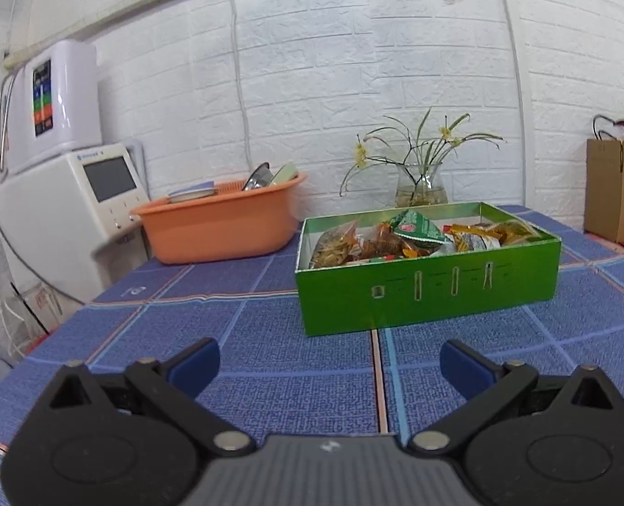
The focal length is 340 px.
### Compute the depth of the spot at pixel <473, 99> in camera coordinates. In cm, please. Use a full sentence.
The spot at pixel <473, 99> is at a depth of 66.3 cm.

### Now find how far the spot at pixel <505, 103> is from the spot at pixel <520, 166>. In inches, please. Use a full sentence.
The Euclidean distance from the spot at pixel <520, 166> to the spot at pixel <505, 103> measures 6.3 in.

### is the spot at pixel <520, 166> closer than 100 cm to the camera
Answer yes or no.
yes

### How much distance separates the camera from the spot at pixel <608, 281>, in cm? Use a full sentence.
From the lens, the spot at pixel <608, 281> is about 30.6 cm away.

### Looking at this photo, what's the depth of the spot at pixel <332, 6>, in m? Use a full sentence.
Measured from the camera, the spot at pixel <332, 6> is 0.626 m away.

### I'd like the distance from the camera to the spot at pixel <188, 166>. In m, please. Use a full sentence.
The range from the camera to the spot at pixel <188, 166> is 0.784 m.

